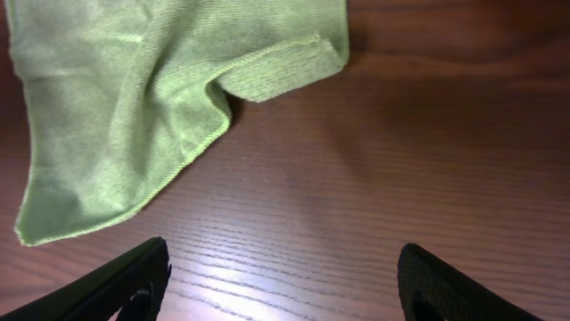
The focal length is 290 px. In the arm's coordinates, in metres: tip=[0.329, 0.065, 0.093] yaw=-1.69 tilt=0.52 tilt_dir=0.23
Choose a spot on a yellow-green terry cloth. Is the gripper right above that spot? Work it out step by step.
Yellow-green terry cloth: at (100, 85)
Where the gripper would land: (312, 218)
Offset right in the image ≈ -0.168 m
Offset up in the image ≈ 0.100 m
Image right, in the arm's axes = (cos(yaw), sin(yaw)) = (cos(-1.69), sin(-1.69)) = (-0.119, -0.993)
Image up, in the arm's axes = (-sin(yaw), cos(yaw)) = (0.993, -0.119)
Move = offset right × image right + offset up × image up = -0.168 × (-0.119, -0.993) + 0.100 × (0.993, -0.119) = (0.119, 0.155) m
New position = tip + move = (0.329, 0.065) + (0.119, 0.155) = (0.448, 0.220) m
Length of the move = √(0.119² + 0.155²) = 0.195 m
Lined up (within 0.02 m)? 0.195 ≥ 0.02, so no
